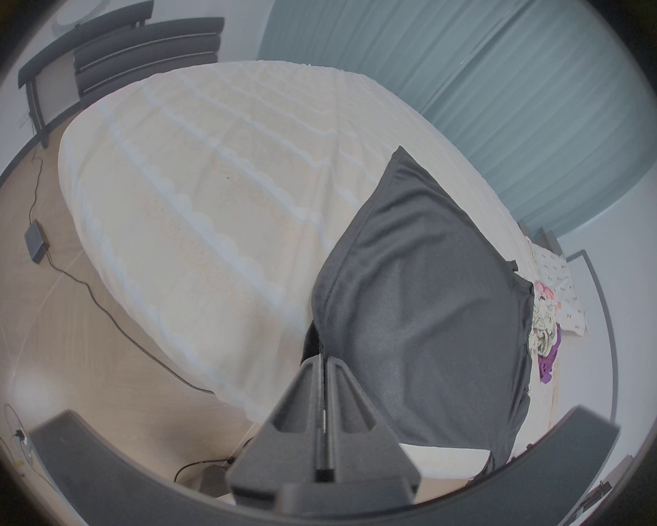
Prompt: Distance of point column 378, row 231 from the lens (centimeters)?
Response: 20.6 cm

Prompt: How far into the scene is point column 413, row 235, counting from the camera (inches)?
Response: 9.2 in

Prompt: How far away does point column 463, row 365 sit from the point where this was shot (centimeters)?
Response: 18.5 cm

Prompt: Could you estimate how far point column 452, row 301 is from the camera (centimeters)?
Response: 21.9 cm

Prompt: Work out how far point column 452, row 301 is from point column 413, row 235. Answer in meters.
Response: 0.106 m

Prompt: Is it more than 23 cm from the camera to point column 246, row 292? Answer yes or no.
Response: no

